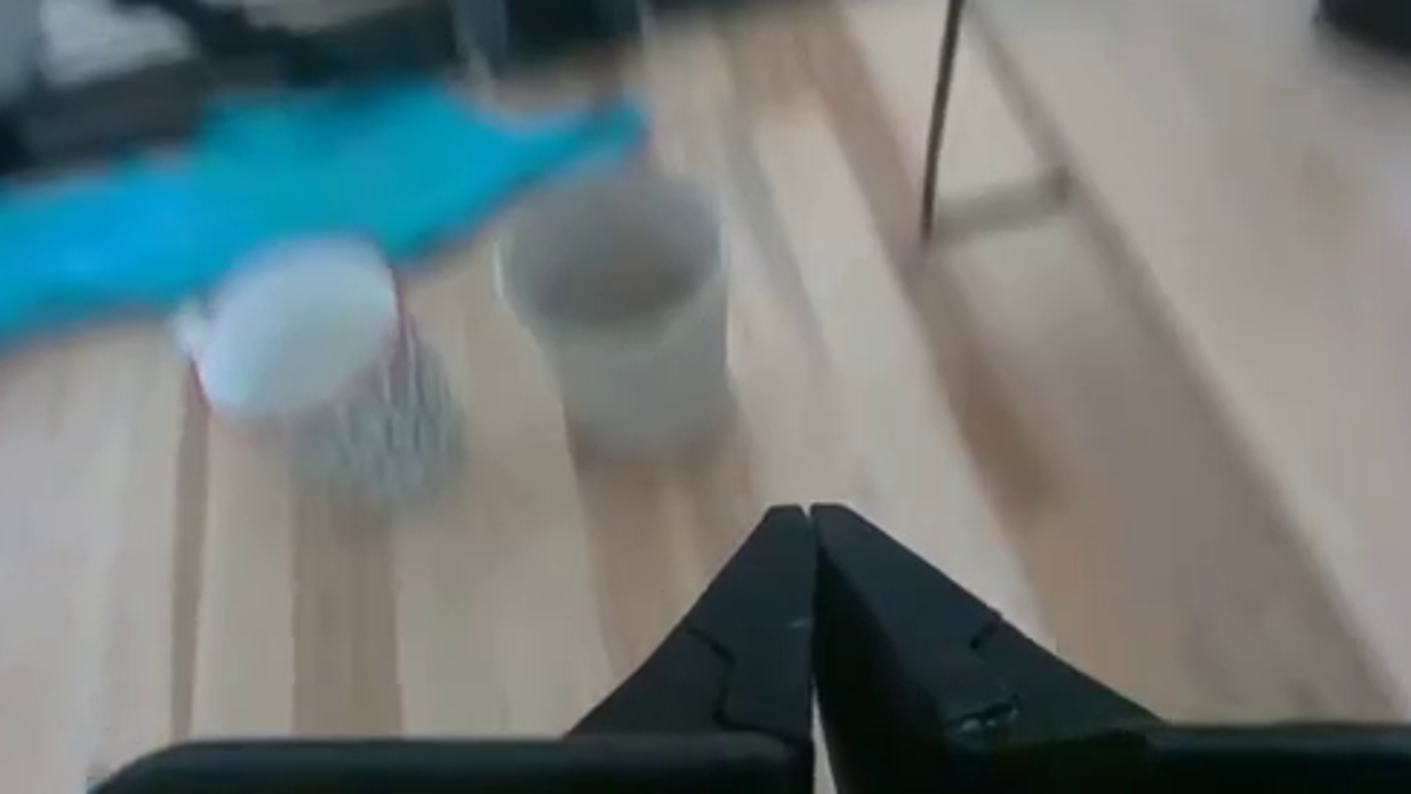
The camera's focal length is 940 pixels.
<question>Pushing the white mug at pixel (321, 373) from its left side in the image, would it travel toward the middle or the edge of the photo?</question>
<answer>the middle</answer>
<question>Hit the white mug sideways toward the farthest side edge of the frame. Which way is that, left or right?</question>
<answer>right</answer>
